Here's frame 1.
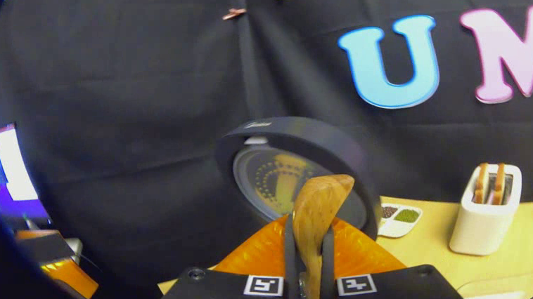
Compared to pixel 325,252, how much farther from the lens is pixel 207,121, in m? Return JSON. {"result_m": 0.880}
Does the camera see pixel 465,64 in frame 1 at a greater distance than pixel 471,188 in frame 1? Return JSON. {"result": true}
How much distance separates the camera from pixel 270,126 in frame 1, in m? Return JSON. {"result_m": 0.203}
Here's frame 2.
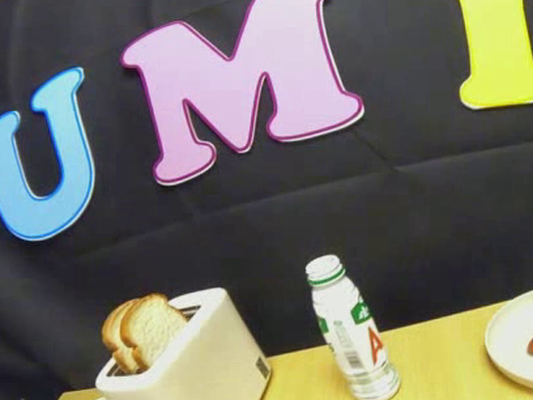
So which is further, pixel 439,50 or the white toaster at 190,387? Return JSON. {"result": "pixel 439,50"}
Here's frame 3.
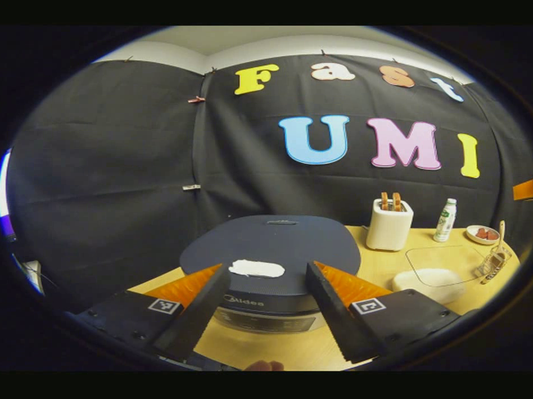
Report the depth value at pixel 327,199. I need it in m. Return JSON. {"result_m": 0.816}
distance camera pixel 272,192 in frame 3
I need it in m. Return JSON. {"result_m": 0.883}
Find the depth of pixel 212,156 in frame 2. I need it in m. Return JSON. {"result_m": 0.683}
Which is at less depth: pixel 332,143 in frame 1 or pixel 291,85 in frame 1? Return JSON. {"result": "pixel 332,143 in frame 1"}
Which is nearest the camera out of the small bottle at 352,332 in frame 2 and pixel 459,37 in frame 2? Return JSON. {"result": "small bottle at 352,332 in frame 2"}
